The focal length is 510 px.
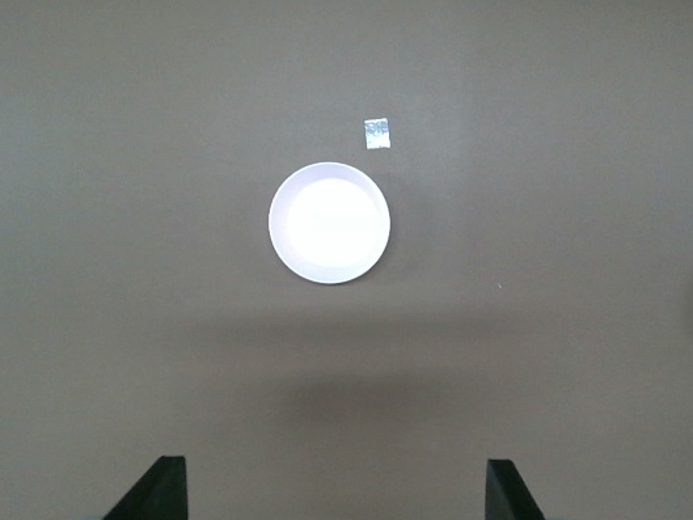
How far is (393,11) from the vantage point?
20.54 inches

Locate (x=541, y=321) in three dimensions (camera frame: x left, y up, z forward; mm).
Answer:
(-214, -68, 545)

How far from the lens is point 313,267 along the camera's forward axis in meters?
0.541

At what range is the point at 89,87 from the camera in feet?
1.780

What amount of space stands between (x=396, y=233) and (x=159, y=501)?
1.428 feet

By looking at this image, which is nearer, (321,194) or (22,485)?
(321,194)

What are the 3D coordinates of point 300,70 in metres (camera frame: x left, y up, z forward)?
(0.047, 0.196, 0.532)

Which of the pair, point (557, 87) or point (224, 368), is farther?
point (224, 368)

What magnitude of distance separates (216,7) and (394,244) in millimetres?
303

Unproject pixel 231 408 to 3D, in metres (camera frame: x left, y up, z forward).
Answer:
(0.129, -0.166, 0.569)

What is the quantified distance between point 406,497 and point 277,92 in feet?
1.539

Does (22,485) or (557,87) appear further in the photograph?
(22,485)

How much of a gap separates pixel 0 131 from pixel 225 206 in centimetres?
24.7

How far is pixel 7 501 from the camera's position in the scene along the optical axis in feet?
1.941

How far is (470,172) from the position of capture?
1.752ft

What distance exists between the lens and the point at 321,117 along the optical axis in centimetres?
53.6

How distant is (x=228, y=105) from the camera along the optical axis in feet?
1.766

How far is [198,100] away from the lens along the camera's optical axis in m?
0.539

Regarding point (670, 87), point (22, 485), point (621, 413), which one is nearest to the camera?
point (670, 87)

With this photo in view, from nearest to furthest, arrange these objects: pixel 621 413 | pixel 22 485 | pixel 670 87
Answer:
pixel 670 87
pixel 621 413
pixel 22 485

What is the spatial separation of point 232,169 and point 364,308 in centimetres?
20.4

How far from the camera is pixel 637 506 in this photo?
0.559 m

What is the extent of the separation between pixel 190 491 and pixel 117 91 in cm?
44.7
